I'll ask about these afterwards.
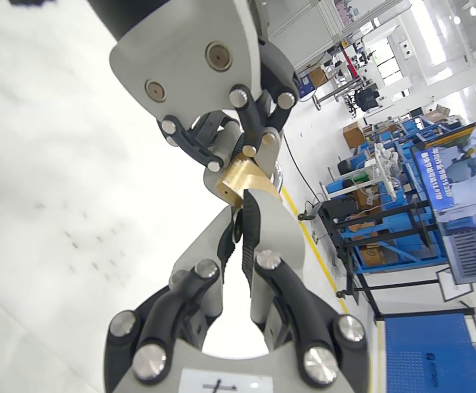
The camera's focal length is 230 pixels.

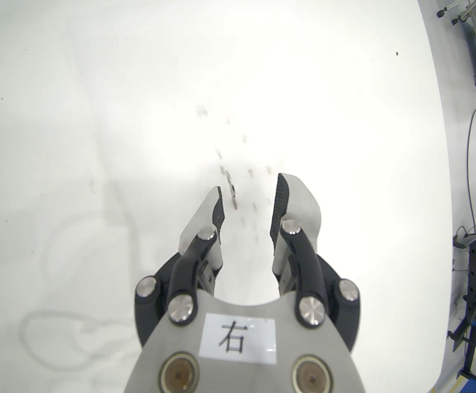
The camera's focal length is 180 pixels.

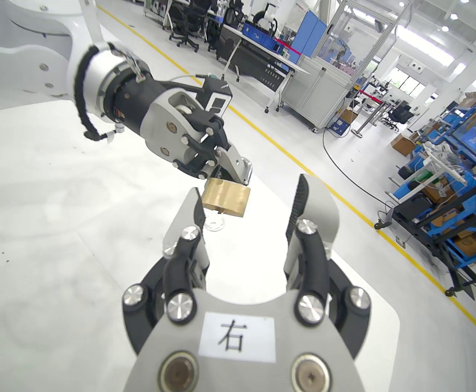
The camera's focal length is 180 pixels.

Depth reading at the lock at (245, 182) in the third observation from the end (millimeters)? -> 140 millimetres
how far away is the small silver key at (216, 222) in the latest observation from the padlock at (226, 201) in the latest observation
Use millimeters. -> 222 millimetres
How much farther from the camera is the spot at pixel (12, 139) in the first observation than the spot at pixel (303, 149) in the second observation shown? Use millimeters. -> 43 millimetres
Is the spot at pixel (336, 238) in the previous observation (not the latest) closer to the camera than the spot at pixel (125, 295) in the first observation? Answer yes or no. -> yes
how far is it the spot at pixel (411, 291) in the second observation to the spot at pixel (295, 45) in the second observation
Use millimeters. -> 323 millimetres
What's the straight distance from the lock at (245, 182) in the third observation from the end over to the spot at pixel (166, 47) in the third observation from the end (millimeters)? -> 78 millimetres
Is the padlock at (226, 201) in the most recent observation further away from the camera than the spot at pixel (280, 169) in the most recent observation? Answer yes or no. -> no
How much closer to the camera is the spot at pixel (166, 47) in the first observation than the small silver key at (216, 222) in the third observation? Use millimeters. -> 288 millimetres
